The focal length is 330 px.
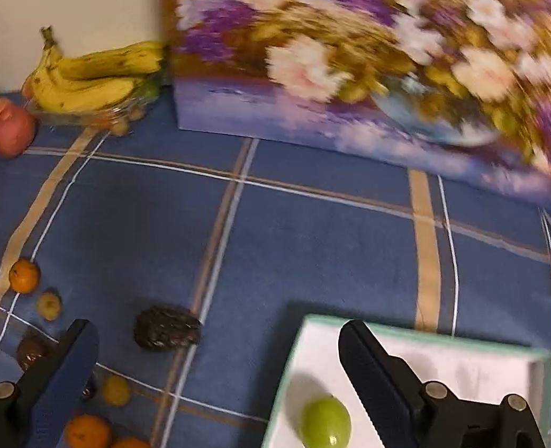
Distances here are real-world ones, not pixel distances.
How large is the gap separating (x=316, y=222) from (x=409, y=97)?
0.175 m

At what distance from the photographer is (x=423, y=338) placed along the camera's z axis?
247mm

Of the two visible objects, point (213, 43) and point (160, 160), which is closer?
point (213, 43)

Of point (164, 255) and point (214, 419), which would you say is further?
point (164, 255)

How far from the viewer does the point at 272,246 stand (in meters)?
0.308

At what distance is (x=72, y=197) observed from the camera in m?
0.325

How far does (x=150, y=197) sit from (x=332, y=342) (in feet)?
0.775

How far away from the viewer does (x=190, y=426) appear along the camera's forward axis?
8.65 inches

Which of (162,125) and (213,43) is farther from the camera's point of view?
(162,125)

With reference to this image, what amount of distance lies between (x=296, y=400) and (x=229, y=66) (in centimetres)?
33.6

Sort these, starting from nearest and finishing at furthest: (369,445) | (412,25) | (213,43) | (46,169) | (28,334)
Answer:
(369,445), (28,334), (412,25), (213,43), (46,169)

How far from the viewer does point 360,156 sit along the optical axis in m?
0.383

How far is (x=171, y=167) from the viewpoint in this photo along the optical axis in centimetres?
35.6

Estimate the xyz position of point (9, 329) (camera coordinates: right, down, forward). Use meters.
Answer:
(-0.268, 0.109, 0.236)

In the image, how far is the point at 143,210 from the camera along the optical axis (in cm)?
32.2

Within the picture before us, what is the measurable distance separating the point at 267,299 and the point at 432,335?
151 mm

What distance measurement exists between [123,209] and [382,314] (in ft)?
0.925

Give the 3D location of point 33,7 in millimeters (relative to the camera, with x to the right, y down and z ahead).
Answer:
(-351, -348, 311)

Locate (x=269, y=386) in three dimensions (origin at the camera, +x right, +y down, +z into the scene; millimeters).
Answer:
(-1, 133, 243)

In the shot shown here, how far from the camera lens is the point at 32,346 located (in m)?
0.212

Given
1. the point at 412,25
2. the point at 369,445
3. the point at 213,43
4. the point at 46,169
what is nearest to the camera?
the point at 369,445

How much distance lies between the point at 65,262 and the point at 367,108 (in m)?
0.366

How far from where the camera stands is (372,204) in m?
0.344
